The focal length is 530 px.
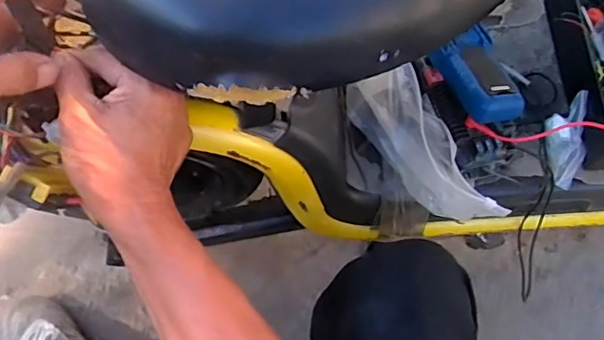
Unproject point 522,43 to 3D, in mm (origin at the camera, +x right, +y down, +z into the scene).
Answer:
(284, -164, 662)

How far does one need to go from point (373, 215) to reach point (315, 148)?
0.169m

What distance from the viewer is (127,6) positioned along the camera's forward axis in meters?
0.320

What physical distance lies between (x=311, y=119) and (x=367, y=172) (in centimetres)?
13.5

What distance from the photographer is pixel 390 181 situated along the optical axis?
0.615 m

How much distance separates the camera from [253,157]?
490 millimetres

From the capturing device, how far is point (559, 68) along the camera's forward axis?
64.6 cm

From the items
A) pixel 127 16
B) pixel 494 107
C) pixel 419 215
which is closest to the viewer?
pixel 127 16

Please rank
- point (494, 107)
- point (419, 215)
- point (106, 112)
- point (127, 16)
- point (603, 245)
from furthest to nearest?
point (603, 245) → point (419, 215) → point (494, 107) → point (106, 112) → point (127, 16)

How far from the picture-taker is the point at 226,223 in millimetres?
755

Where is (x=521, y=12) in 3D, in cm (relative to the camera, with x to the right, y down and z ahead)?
(28.9, -20.8, 67.6)

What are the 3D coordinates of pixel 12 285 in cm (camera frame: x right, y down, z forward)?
(-49.3, 19.8, 97.4)

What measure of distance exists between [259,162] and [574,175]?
36.4 cm

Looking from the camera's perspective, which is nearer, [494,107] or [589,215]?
[494,107]

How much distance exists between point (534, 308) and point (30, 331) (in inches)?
32.50

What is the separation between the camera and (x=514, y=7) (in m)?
0.680

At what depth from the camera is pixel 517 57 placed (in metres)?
0.657

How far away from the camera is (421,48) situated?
36.1cm

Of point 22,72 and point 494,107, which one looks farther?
point 494,107

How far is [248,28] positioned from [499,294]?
0.750 m

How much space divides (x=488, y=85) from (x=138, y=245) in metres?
0.382

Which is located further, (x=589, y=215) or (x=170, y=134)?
(x=589, y=215)

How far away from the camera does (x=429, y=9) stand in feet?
1.128
